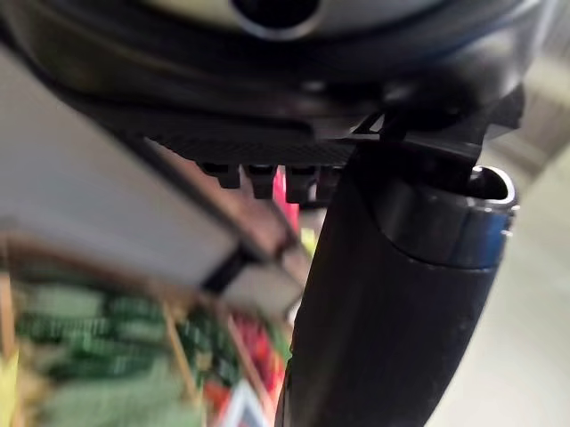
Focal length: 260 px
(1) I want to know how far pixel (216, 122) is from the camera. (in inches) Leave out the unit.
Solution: 2.0
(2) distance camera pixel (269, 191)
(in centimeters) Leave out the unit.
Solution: 14.1
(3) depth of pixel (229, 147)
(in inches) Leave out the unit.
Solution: 2.6
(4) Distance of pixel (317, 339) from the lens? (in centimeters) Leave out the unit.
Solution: 6.6
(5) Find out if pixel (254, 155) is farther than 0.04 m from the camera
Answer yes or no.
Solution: yes
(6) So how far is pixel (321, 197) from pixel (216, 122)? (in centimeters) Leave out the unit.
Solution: 8.0
